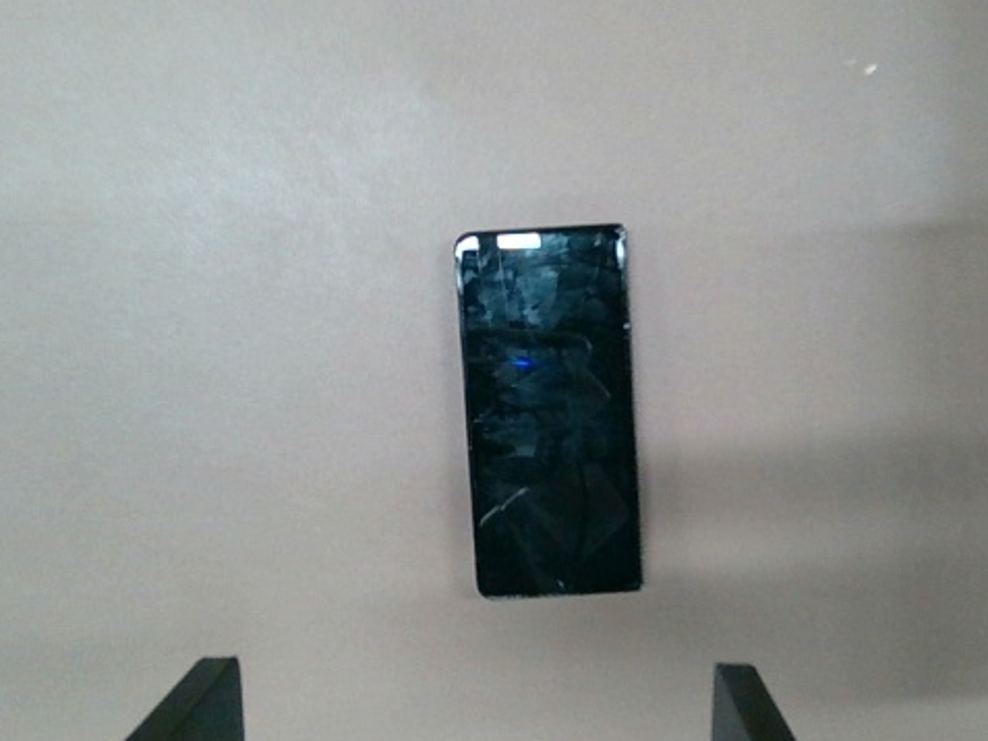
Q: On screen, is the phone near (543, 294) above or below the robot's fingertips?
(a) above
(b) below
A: a
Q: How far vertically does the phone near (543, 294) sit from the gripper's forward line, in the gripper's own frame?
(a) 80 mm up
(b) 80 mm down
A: a
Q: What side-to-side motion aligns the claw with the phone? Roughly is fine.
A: 15 mm right
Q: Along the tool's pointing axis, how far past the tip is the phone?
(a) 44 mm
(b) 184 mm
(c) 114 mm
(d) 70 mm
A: b
